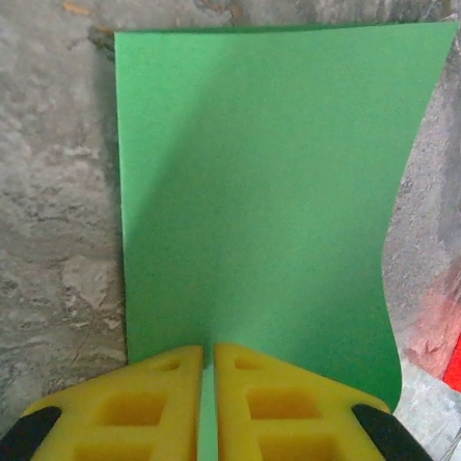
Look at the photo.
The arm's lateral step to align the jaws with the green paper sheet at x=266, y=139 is 0.011 meters right.
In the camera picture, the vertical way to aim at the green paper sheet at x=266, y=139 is up.
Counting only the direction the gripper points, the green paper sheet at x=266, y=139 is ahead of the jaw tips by 0.007 meters.
